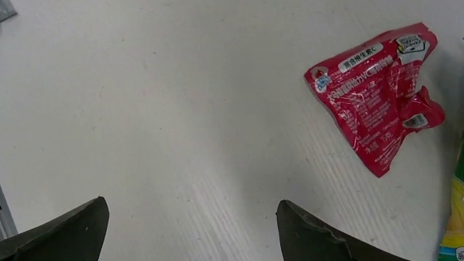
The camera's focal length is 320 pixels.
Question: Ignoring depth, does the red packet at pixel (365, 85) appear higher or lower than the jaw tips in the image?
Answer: The red packet at pixel (365, 85) is higher in the image.

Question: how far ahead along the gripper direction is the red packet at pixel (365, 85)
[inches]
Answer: 5 in forward.

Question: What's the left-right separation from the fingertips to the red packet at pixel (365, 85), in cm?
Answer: Roughly 12 cm right for the red packet at pixel (365, 85).

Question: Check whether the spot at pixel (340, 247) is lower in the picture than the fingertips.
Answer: Yes.

